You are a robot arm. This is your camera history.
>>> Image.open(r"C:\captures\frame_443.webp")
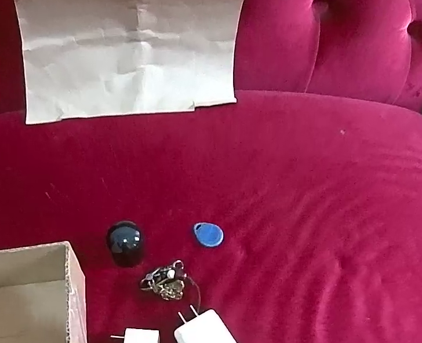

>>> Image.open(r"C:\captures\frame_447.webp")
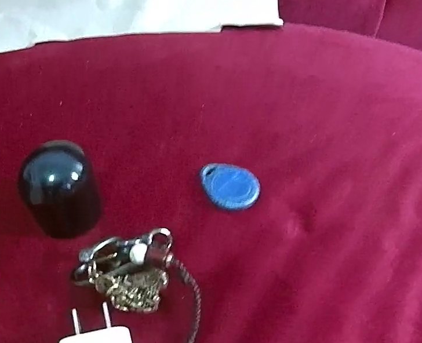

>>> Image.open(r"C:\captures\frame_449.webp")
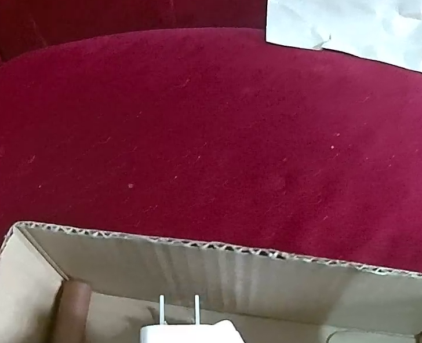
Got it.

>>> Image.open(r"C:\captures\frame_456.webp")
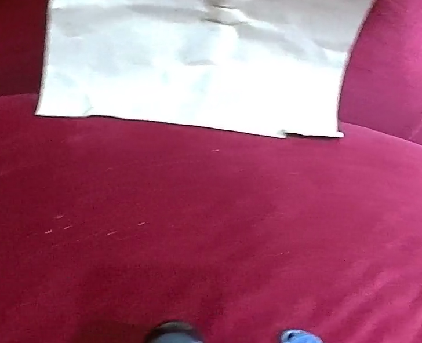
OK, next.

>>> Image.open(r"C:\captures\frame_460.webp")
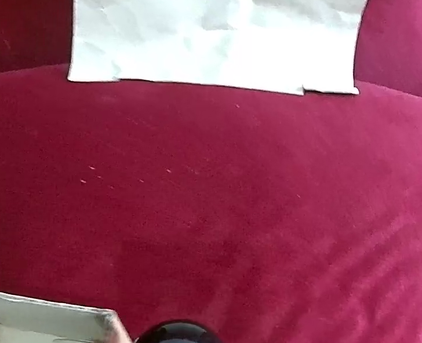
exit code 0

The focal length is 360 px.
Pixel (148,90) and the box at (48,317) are 9.7 in apart.
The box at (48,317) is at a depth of 6.6 in.
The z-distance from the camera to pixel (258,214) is 10.5 in.
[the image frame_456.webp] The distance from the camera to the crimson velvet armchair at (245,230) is 10.4 in.
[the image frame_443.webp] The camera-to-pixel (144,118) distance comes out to 19.2 in.
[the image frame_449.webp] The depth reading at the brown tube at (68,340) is 6.1 in.
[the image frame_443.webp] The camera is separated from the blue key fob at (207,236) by 14.5 in.
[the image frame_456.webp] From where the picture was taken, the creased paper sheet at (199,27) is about 13.1 in away.
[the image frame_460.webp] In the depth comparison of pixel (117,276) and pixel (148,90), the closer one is pixel (117,276).
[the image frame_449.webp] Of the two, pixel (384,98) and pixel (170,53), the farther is pixel (170,53).
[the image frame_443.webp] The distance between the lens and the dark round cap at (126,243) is 12.8 in.
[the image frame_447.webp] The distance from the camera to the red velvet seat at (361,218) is 7.2 in.
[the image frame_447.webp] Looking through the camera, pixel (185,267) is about 6.4 in away.
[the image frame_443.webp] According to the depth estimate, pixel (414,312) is 13.0 in from the camera.
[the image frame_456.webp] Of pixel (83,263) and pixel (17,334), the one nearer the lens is pixel (17,334).
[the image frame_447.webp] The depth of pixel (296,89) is 10.5 in.
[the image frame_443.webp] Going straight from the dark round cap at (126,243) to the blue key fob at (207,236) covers 3.4 in.
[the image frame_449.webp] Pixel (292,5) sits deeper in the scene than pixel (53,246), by 7.0 in.
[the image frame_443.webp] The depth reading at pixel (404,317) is 12.8 in.
